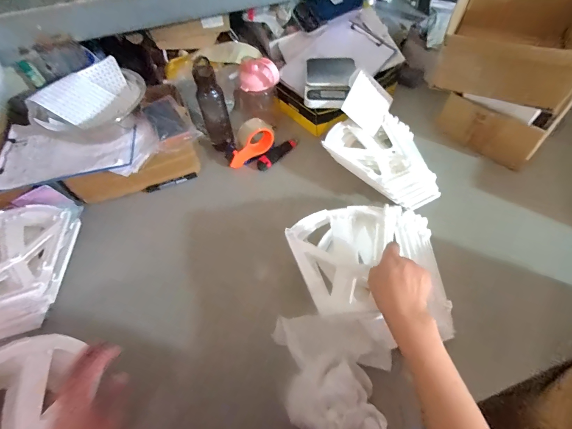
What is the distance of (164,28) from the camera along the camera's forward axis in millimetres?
893

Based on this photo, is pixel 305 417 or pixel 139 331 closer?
pixel 305 417

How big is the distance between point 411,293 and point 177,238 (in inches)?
20.02

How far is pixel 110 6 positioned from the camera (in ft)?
2.456

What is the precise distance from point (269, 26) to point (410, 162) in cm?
63.8

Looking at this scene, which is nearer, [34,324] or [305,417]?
[305,417]

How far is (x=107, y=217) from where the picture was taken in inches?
28.18

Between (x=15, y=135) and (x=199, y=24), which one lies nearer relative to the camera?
(x=15, y=135)

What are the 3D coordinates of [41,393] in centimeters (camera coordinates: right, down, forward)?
(-38.4, 28.2, 46.3)

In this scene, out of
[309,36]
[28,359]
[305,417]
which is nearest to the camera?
[305,417]

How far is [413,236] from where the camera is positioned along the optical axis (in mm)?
616

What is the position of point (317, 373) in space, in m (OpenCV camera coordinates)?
(0.051, 0.258, 0.478)

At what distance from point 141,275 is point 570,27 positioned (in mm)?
1134

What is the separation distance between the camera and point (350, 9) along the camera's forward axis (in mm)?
904

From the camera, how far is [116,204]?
0.752 meters

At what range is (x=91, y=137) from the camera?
70.4cm

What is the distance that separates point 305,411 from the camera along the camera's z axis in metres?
0.441

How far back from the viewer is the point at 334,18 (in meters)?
0.898

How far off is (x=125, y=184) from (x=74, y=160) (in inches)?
5.17

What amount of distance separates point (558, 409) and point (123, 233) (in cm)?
85.9

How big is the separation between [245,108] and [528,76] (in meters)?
0.683

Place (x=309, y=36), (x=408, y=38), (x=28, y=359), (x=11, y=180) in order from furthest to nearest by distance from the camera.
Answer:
(x=408, y=38) → (x=309, y=36) → (x=11, y=180) → (x=28, y=359)

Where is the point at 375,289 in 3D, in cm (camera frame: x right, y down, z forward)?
(13.4, 11.2, 44.0)
